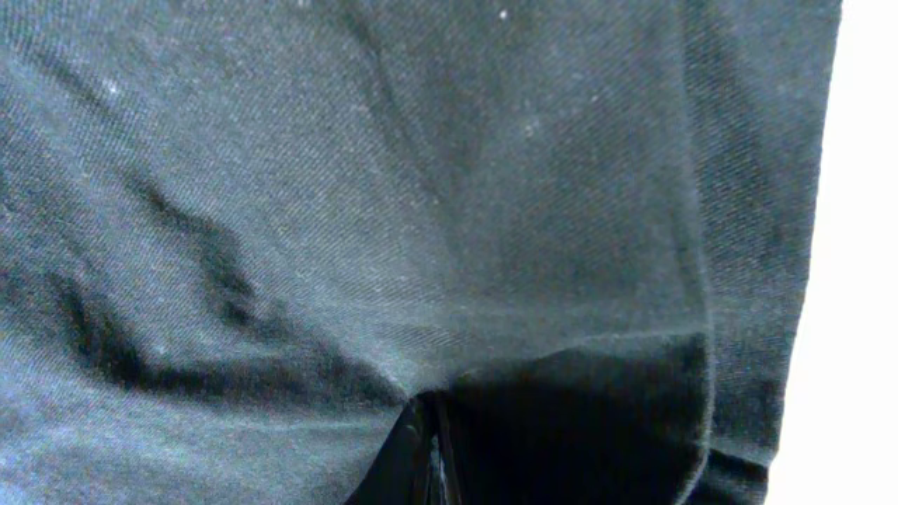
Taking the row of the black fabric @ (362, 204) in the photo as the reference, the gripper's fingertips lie below it.
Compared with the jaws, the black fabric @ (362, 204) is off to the left.
